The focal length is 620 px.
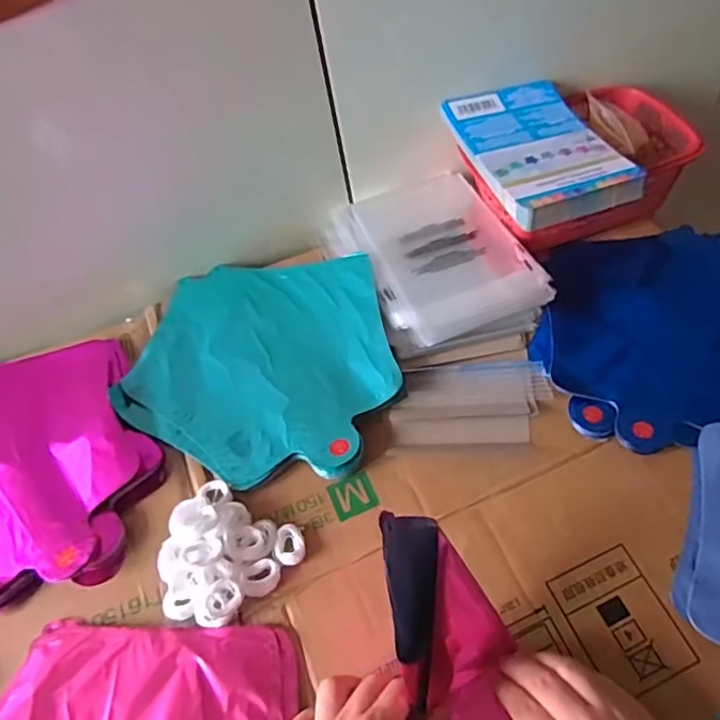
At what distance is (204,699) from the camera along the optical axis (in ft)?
1.309

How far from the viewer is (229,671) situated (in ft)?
1.336

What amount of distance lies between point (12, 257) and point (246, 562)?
1.223 ft

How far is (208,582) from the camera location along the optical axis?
1.439ft

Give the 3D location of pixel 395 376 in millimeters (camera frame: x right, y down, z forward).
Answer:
(34, 16, 520)

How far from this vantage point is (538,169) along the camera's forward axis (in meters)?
0.548

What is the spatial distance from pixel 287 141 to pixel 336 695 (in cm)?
56.6

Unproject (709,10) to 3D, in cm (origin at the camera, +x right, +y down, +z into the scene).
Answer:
(38.0, -37.3, 65.8)

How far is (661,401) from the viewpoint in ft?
1.569

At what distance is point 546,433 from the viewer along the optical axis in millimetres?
482

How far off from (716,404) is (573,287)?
172 millimetres

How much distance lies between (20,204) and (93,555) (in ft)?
1.087

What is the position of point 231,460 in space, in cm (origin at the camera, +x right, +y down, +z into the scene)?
(-9.9, 8.4, 50.9)

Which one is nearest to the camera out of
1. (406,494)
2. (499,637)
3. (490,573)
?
(499,637)

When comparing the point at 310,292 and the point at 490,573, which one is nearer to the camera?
the point at 490,573

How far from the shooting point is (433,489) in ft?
1.553

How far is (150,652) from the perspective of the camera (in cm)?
42.5

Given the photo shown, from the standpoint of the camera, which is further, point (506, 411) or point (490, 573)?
point (506, 411)

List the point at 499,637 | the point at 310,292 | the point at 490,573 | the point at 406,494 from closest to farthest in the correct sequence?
the point at 499,637
the point at 490,573
the point at 406,494
the point at 310,292

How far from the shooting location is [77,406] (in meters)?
0.575

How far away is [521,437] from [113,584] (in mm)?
331

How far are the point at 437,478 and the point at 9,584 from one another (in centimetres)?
32.6

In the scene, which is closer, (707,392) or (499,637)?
(499,637)
